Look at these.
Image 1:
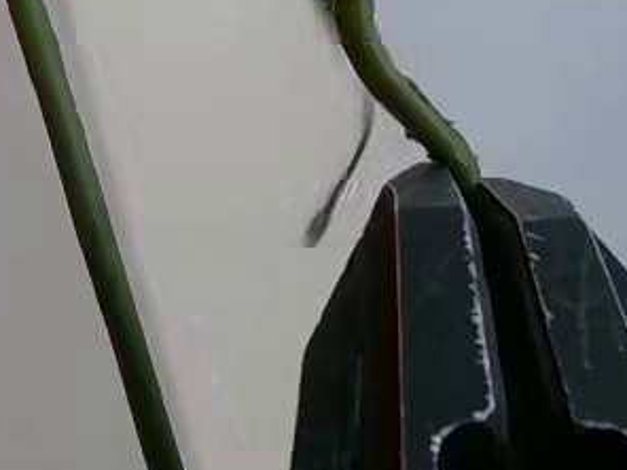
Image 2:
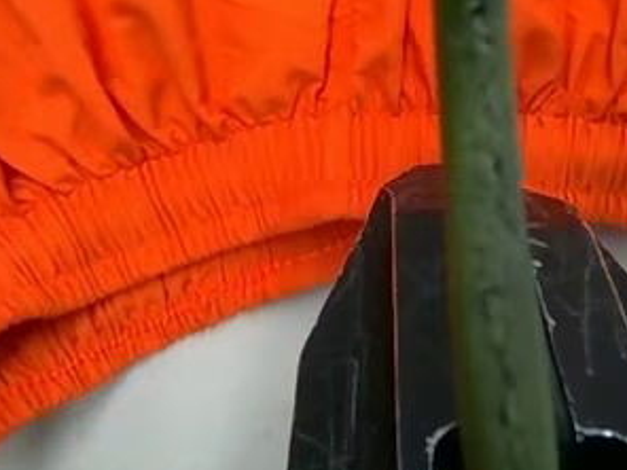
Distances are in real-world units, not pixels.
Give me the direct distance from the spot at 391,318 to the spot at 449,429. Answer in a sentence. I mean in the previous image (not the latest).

It's about 1.1 centimetres.

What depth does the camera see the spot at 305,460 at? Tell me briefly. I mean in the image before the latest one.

Around 6.3 centimetres.

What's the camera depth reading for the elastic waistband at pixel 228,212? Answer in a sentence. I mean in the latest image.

The depth is 13.1 centimetres.

